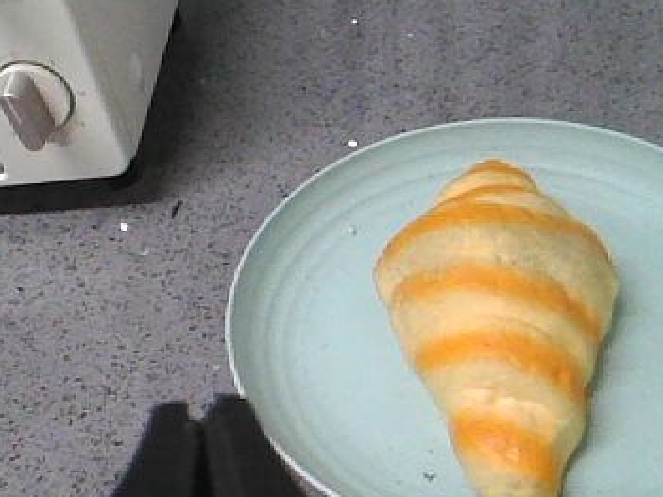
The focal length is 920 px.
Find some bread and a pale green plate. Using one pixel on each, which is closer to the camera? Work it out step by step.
Bread: pixel (505, 322), depth ~ 30.8 cm
Pale green plate: pixel (327, 350), depth ~ 36.6 cm
Comparison: 30.8 < 36.6
Closer: bread
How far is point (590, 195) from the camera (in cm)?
38.6
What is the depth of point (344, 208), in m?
0.410
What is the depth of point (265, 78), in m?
0.518
